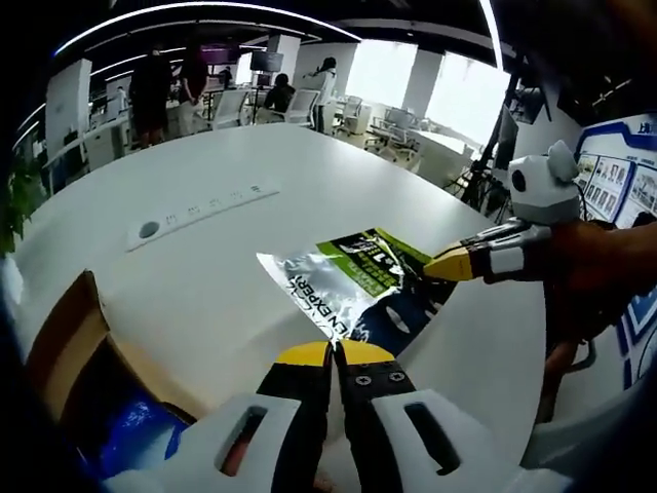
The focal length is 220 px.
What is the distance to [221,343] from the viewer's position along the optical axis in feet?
0.55

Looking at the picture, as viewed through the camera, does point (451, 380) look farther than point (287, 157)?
No

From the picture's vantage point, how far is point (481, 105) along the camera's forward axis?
301.9cm

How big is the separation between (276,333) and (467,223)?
483mm

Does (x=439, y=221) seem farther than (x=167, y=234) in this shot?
Yes

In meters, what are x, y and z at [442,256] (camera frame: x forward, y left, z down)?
(0.184, -0.098, 0.010)

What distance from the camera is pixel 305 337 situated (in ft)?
0.64

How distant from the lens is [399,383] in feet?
0.21

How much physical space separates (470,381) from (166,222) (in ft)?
1.55

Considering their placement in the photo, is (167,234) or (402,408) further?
(167,234)

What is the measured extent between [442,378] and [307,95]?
124.93 inches

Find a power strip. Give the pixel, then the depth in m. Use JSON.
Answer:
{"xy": [200, 200], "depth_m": 0.325}

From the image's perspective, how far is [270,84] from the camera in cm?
296.0

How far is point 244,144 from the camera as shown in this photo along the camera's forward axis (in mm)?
580

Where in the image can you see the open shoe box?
(72, 359)

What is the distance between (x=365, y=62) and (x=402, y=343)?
20.229 ft

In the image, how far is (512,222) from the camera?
17.8 centimetres

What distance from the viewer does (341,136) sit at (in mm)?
4140

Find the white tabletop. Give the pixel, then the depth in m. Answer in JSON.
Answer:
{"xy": [205, 267], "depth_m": 0.229}

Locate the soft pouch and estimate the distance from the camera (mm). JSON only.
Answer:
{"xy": [354, 288], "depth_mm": 164}

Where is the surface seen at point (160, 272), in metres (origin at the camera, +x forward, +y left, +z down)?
(0.203, 0.219, 0.034)
